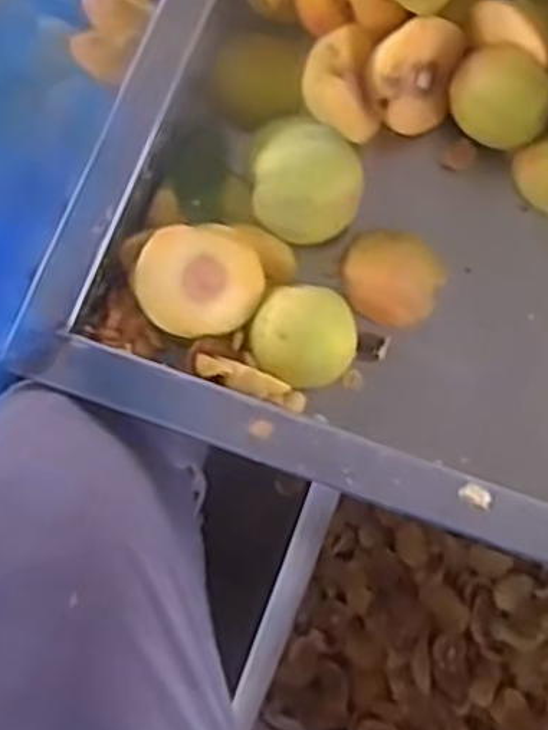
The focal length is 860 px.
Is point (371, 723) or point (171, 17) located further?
point (371, 723)

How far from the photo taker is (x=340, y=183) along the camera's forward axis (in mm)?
462

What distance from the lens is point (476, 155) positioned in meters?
0.490

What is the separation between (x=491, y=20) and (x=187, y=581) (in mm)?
338

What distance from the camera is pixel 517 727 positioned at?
768mm

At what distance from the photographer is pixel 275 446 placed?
1.538 ft

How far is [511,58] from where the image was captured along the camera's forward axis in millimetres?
448

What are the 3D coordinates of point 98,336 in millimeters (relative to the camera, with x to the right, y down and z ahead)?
(-92, -17, 462)

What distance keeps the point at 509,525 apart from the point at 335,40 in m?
0.279

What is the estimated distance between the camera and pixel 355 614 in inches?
31.64

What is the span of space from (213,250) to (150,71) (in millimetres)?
104

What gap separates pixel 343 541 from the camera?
81.6cm

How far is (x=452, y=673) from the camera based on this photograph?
2.545 ft

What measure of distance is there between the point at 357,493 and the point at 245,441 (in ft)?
0.227

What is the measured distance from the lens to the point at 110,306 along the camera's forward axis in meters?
0.464

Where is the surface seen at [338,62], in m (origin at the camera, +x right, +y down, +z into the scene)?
(0.035, -0.167, 0.453)

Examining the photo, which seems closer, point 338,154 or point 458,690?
point 338,154

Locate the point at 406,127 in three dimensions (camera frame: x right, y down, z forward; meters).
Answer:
(0.077, -0.138, 0.480)

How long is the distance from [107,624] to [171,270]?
0.167 meters

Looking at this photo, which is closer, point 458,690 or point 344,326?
point 344,326

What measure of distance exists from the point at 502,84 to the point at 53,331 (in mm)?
271
